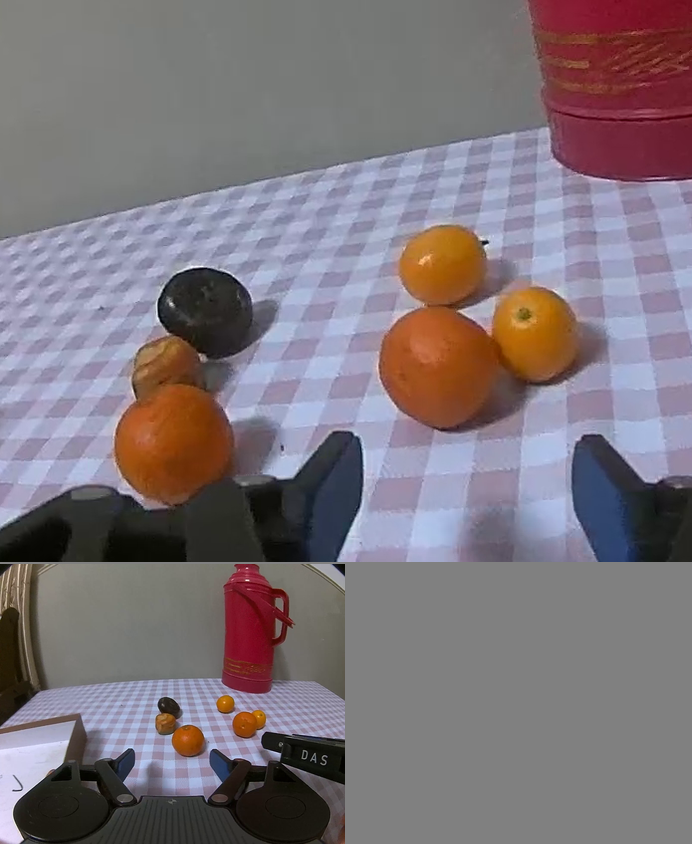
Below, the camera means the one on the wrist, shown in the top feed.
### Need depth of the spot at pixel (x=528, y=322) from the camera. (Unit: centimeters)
22.4

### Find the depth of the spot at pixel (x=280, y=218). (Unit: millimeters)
450

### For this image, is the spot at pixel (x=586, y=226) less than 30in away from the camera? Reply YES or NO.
YES.

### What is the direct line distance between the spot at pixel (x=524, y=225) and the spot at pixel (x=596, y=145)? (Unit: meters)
0.061

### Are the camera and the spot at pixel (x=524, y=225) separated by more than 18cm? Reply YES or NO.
YES.

